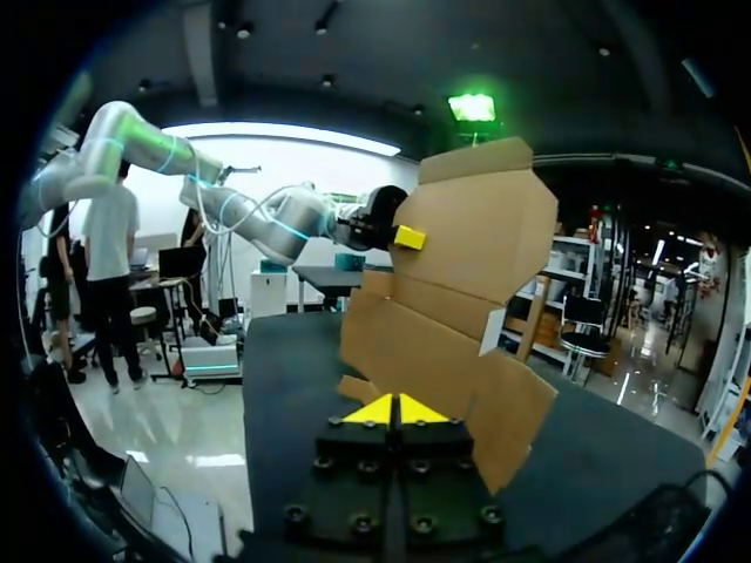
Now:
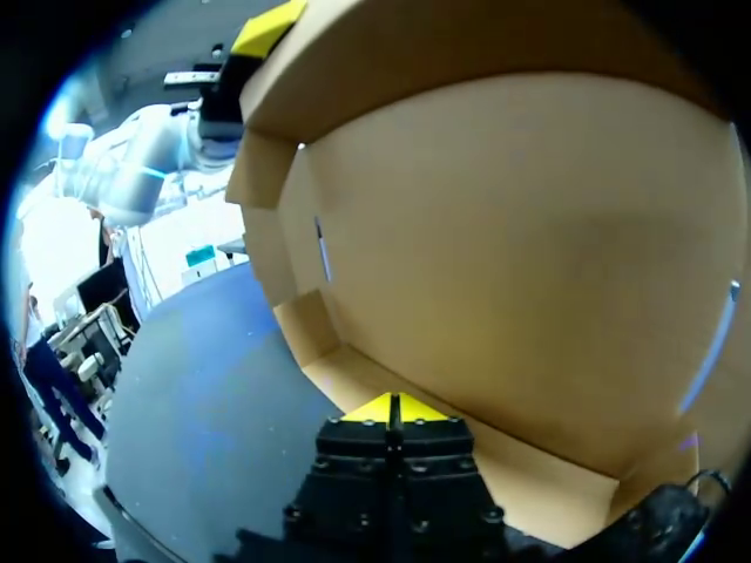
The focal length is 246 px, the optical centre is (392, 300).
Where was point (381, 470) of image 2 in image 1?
on the gripper
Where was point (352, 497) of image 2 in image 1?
on the gripper
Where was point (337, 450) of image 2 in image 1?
on the gripper
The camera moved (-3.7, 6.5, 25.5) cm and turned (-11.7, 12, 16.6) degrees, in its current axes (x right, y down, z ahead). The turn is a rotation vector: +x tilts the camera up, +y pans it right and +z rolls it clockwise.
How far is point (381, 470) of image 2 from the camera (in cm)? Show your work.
Match in image 1: it moves with the camera, so can't triangulate
Depth by eye ≈ 6.3 cm
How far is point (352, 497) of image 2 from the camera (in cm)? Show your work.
Match in image 1: it moves with the camera, so can't triangulate
Depth by eye ≈ 4.9 cm
